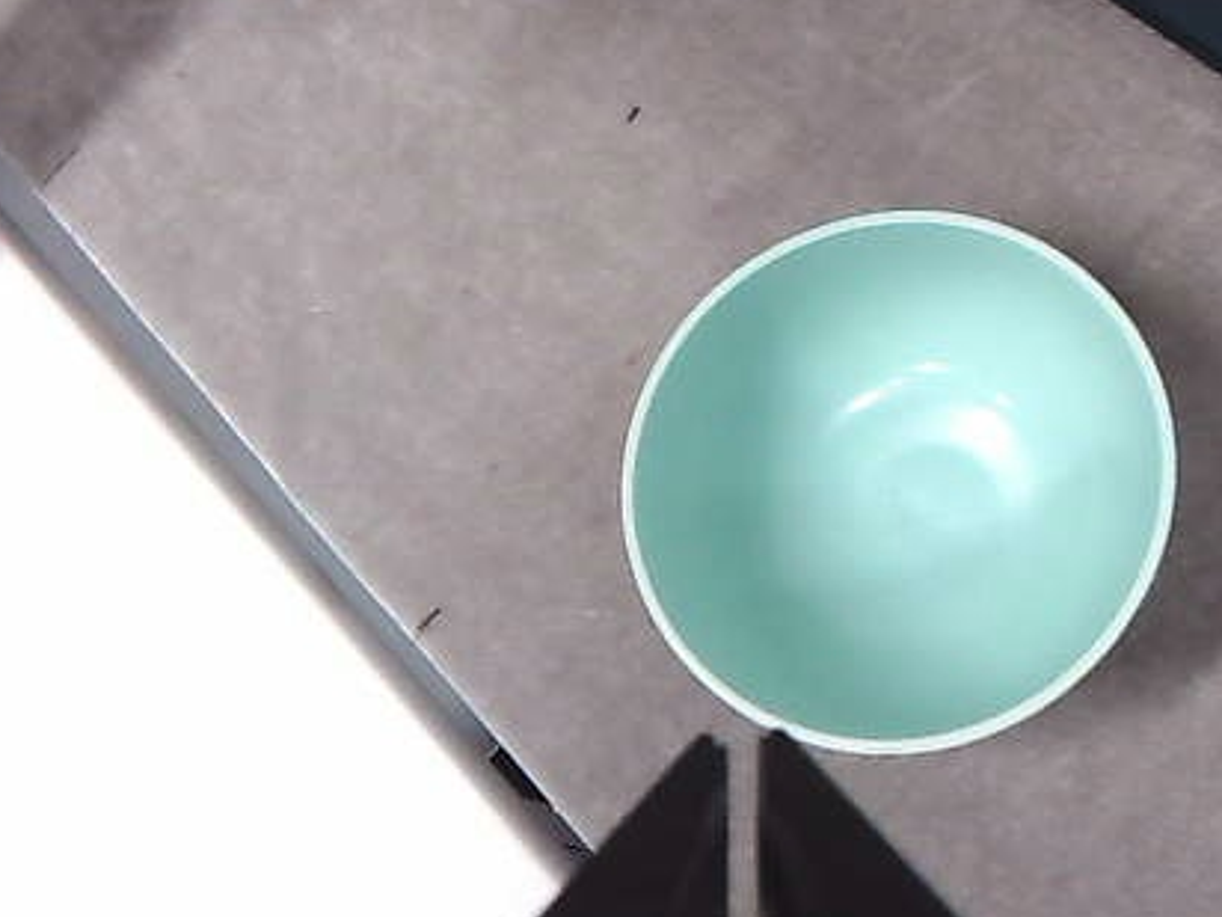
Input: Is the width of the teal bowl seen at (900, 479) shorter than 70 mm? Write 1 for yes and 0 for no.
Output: 0
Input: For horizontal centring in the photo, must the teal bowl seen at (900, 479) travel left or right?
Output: left
